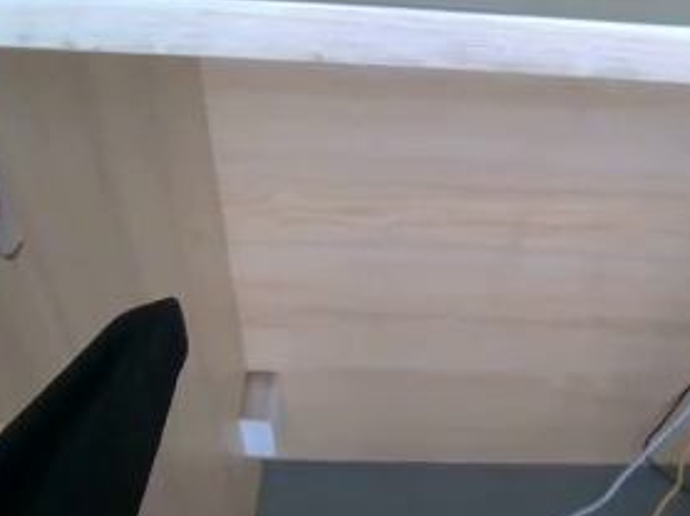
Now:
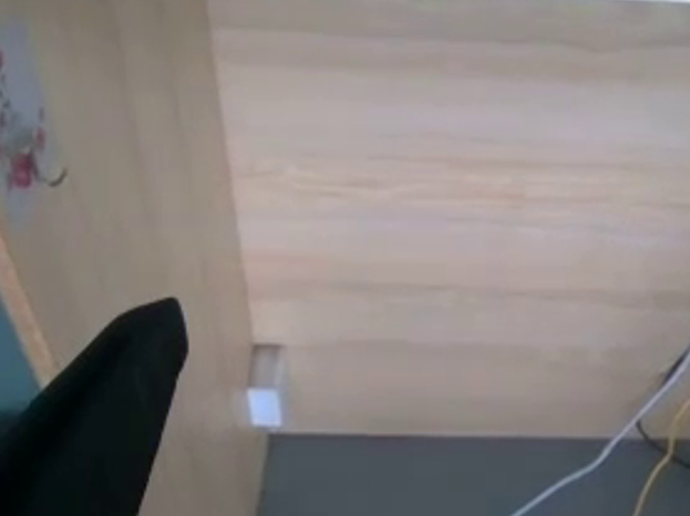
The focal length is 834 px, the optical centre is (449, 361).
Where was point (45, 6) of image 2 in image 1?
[1, 57]
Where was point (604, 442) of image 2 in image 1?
[614, 472]
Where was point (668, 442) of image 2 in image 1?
[678, 471]
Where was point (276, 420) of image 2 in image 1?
[270, 448]
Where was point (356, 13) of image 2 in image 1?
hidden
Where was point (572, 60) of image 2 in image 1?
[579, 85]
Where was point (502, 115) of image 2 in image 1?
[506, 141]
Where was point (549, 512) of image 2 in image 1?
out of view
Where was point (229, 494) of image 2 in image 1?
out of view
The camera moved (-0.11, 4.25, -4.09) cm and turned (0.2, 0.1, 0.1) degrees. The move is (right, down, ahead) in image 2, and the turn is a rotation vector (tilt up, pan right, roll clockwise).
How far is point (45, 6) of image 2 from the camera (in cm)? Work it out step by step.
In image 1: (1, 57)
Lens distortion: small
Corrected for the turn = (1, 57) rotated by (-0.2, -0.1, -0.1) degrees = (-1, 61)
Disparity in y = 61 - 6 = 55 px
Pixels from centre = 61 - 361 = -300 px
Depth = (focal length * move down - pixels from centre * move ahead) / disparity = (834 * 4.25 - (-300) * (-4.09)) / 55 = (3544.5 - 1227) / 55 = 2317.5 / 55 = 42.1 cm
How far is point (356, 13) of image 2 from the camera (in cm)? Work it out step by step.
In image 1: hidden, so can't triangulate
Estimated depth: about 79.1 cm
